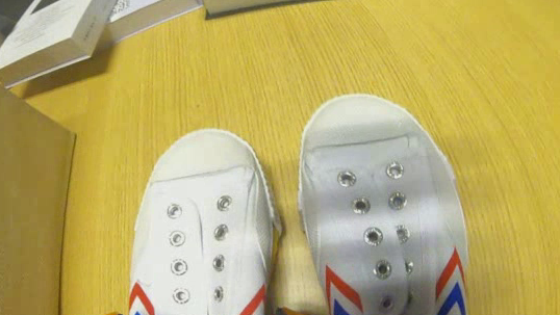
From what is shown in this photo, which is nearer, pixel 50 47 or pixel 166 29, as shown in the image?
pixel 50 47

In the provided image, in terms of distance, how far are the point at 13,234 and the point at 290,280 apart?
8.06 inches

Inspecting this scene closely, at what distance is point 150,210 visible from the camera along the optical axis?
0.635 ft

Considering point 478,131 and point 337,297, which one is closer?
point 337,297

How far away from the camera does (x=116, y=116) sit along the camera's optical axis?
30.2cm

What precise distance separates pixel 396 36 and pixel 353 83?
2.88 inches

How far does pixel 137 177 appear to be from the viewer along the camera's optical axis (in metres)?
0.264

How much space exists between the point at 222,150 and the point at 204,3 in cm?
21.0

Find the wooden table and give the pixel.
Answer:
(510,69)

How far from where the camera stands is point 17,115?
0.715 feet

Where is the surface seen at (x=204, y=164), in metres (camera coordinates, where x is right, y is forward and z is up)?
(-0.044, 0.198, -0.005)

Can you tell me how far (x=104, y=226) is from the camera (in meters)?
0.248

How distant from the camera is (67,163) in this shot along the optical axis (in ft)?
0.914

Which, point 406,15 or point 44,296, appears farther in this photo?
point 406,15

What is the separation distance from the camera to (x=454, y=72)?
0.246 meters

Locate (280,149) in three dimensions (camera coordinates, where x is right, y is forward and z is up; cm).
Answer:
(0.1, 24.9, 0.7)

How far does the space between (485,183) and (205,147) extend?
19.1 centimetres

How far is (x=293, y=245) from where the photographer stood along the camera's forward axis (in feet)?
0.708
